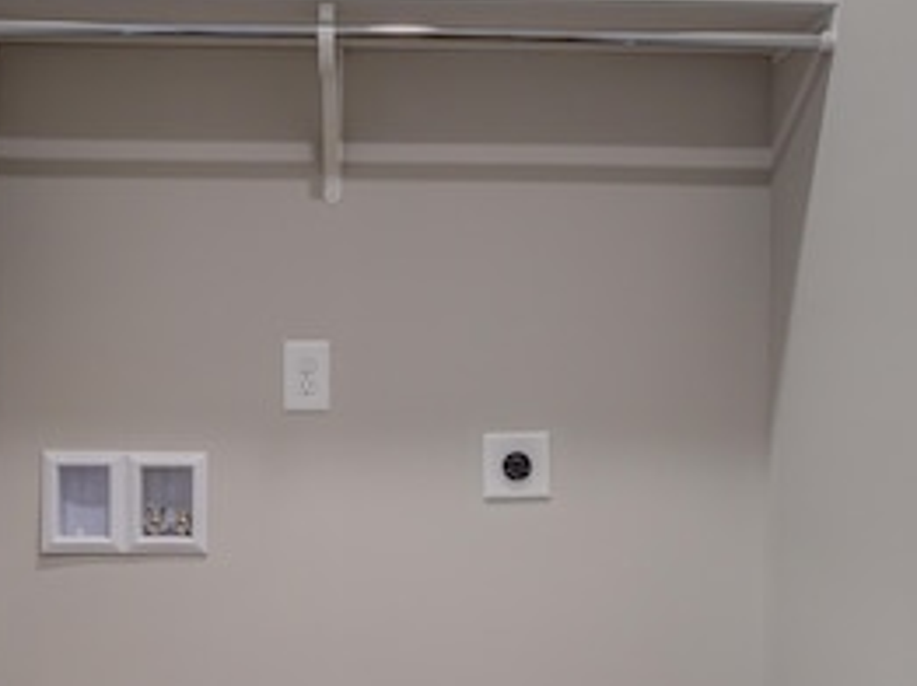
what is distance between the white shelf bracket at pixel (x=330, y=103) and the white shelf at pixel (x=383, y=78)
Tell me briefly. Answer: approx 0.5 feet
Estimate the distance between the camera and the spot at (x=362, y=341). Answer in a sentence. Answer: I'd estimate 6.8 feet.
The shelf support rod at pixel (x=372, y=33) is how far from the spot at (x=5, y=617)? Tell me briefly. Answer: Around 3.6 feet.
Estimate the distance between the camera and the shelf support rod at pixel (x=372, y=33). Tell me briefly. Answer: 6.1 feet, roughly.
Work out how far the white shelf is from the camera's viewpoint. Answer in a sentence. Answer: It's about 6.8 feet away.
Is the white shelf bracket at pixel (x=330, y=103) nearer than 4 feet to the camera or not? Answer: No.
